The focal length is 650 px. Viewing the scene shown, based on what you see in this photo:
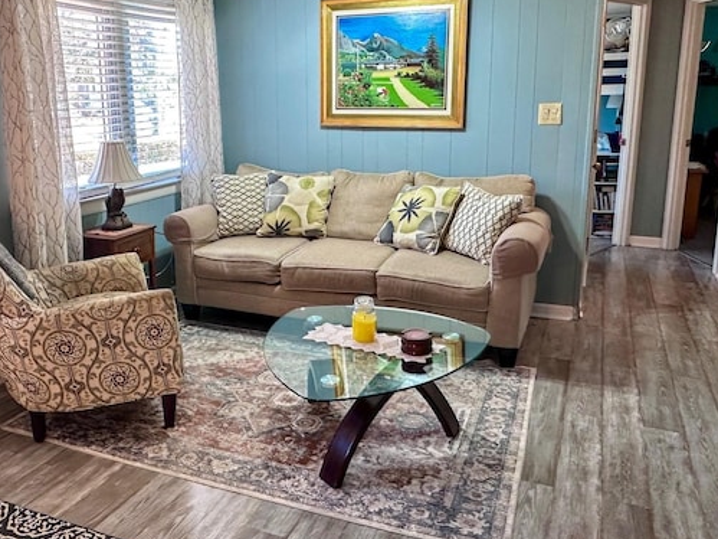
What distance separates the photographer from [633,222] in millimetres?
6098

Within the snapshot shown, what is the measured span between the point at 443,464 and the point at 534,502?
0.37 meters

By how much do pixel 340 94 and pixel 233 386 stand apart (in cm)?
221

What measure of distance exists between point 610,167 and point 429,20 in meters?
3.12

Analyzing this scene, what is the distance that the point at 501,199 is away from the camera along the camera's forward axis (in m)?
3.60

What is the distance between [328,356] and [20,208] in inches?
71.4

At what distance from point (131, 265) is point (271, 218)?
1.15m

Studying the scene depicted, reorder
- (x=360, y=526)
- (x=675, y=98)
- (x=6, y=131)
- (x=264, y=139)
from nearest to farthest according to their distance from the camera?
(x=360, y=526) < (x=6, y=131) < (x=264, y=139) < (x=675, y=98)

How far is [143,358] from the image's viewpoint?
263 cm

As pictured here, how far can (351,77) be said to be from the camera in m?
4.36

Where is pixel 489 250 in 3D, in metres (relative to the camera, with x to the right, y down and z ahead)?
(0.71, -0.11, 3.53)

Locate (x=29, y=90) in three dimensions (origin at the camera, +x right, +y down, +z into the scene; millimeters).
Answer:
(-1611, -876, 3127)

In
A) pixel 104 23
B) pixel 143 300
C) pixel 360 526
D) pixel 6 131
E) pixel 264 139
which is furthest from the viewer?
pixel 264 139

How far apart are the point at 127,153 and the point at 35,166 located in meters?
0.51

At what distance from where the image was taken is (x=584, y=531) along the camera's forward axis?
216 cm

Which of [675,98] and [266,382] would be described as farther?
[675,98]

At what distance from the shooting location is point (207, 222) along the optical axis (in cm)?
409

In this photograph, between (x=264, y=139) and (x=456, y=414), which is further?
(x=264, y=139)

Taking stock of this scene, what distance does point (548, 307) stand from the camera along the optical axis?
4.17 m

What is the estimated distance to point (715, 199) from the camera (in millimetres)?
7428

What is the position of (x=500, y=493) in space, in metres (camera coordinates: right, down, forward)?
(0.50, 0.80, 2.36)

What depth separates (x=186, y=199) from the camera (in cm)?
453

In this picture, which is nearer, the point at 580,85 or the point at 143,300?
the point at 143,300
